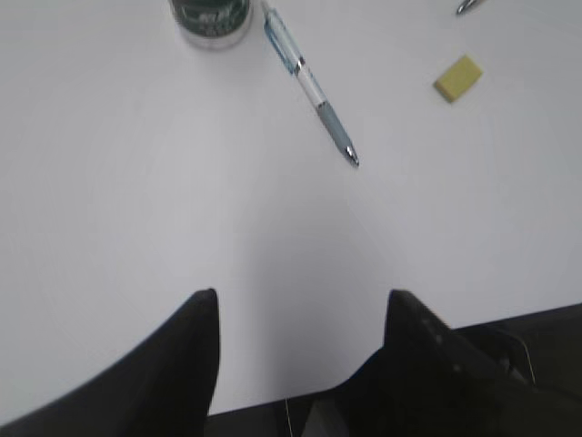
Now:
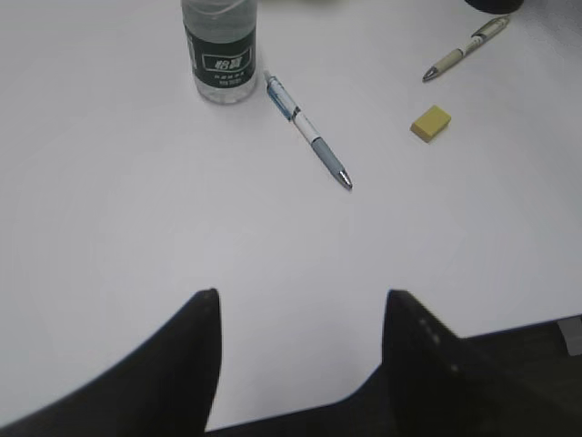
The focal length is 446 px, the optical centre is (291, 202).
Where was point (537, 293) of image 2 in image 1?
[537, 284]
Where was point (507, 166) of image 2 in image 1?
[536, 134]
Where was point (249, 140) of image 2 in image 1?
[244, 100]
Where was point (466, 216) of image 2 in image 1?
[479, 197]
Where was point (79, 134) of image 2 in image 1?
[46, 92]
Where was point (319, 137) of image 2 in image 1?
[326, 102]
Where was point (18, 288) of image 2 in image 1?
[11, 278]
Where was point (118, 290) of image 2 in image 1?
[113, 281]
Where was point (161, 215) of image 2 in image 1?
[150, 196]
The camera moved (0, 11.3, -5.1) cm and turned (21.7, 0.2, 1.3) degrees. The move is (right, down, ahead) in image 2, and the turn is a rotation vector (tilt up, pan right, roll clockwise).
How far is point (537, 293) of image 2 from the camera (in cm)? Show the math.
Same point in image 1: (537, 284)
Lens distortion: small
With the camera's turn undone = (537, 284) rotated by (-21.7, -0.2, -1.3) degrees = (578, 474)
Shift in y = 474 − 293 = 181 px
Pixels from centre = 474 − 202 = 272 px
Depth = (focal length × move down − pixels from centre × move ahead) ÷ shift = (446 × 11.3 − 272 × (-5.1)) ÷ 181 = (5039.8 − (-1387.2)) ÷ 181 = 6427 ÷ 181 = 35.5 cm
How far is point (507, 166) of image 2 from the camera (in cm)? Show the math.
Same point in image 1: (536, 134)
Lens distortion: small
With the camera's turn undone = (536, 134) rotated by (-21.7, -0.2, -1.3) degrees = (537, 299)
Shift in y = 299 − 166 = 133 px
Pixels from centre = 299 − 202 = 97 px
Depth = (focal length × move down − pixels from centre × move ahead) ÷ shift = (446 × 11.3 − 97 × (-5.1)) ÷ 133 = (5039.8 − (-494.7)) ÷ 133 = 5534.5 ÷ 133 = 41.6 cm
